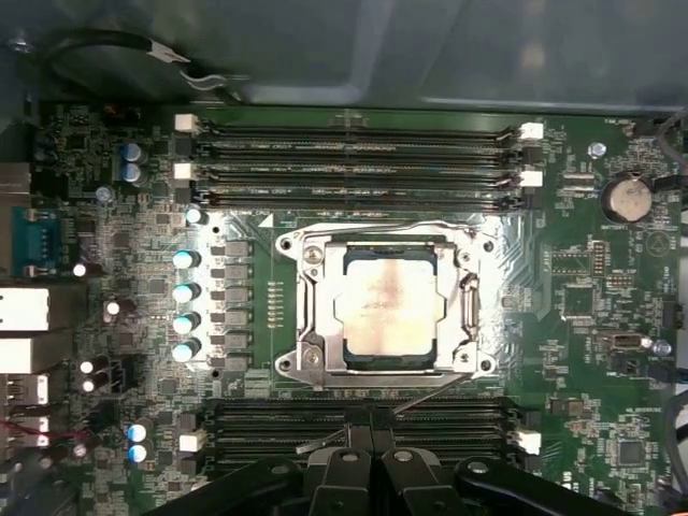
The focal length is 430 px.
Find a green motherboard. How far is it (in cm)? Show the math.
Location: (555, 228)
Opposite edges: (88, 309), (678, 309)
Apparent size = 678 − 88 = 590 px
Physical size ≈ 28.2 cm
Depth = focal length × physical size ÷ apparent size = 430 × 28.2 ÷ 590 = 20.6 cm
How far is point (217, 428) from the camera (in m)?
0.193
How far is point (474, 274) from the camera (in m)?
0.198
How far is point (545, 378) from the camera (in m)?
0.206
